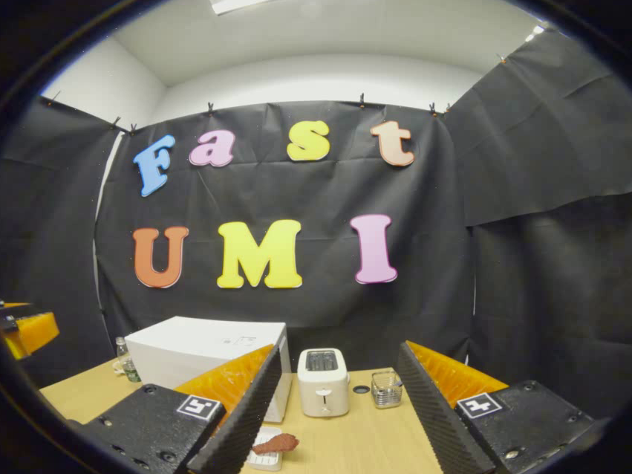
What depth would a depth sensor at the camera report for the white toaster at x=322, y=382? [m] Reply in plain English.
The camera depth at the white toaster at x=322, y=382 is 0.460 m.
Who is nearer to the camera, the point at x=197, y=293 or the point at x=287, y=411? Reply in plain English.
Weighing the point at x=197, y=293 against the point at x=287, y=411 for camera distance, the nearer is the point at x=287, y=411.
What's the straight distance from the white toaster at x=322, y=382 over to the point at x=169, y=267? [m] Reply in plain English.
The distance from the white toaster at x=322, y=382 to the point at x=169, y=267 is 0.849 m.
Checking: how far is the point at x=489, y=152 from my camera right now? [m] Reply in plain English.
From the lens, the point at x=489, y=152 is about 0.720 m away.
